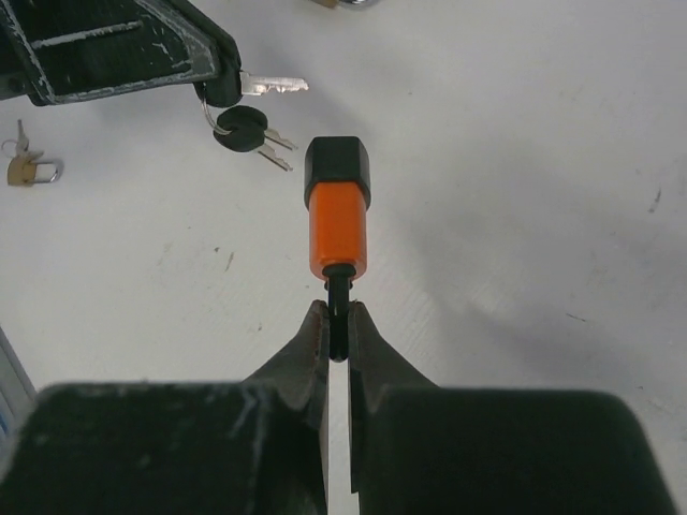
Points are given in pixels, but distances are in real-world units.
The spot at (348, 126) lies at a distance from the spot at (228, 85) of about 12.0 cm.
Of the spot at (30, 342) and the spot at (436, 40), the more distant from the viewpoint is the spot at (30, 342).
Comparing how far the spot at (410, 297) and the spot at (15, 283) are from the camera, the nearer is the spot at (410, 297).
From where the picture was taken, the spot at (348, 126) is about 28.4 cm away.
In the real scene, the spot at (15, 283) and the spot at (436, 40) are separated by 46.5 cm, point to point.
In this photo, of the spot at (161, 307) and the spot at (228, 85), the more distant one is the spot at (161, 307).
